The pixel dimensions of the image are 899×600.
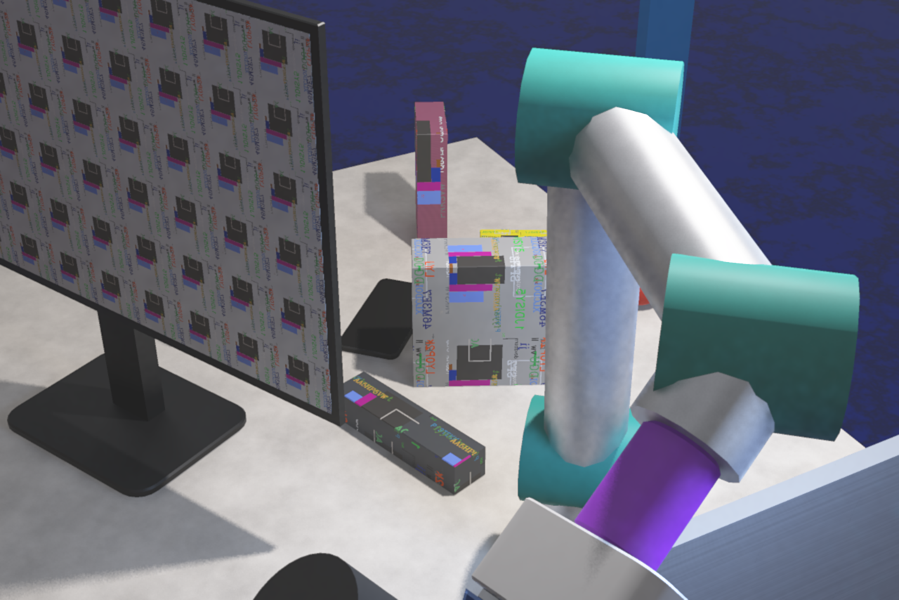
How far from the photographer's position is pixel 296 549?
1.242 m

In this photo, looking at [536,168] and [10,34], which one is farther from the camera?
[10,34]

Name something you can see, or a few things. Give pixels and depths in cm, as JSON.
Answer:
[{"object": "phone", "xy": [382, 322], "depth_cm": 155.3}]

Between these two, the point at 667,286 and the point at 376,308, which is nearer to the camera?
the point at 667,286

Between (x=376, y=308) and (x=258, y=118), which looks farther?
(x=376, y=308)

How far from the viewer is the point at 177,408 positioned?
1.408 m

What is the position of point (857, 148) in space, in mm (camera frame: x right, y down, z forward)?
(1216, -451, 3863)

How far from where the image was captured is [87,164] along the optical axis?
1.222 meters

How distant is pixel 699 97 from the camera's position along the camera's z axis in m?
4.168

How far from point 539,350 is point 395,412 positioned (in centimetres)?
18.6

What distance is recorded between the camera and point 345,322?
1566 mm

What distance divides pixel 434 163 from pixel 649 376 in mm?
392

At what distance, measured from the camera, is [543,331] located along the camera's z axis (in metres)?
1.422

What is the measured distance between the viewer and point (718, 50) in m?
4.492

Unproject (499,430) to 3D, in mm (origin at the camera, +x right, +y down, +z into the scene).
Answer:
(53, 140, 1395)

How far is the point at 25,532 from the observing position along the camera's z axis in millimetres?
1260

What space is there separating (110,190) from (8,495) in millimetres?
337

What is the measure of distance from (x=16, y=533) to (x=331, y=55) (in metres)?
3.359
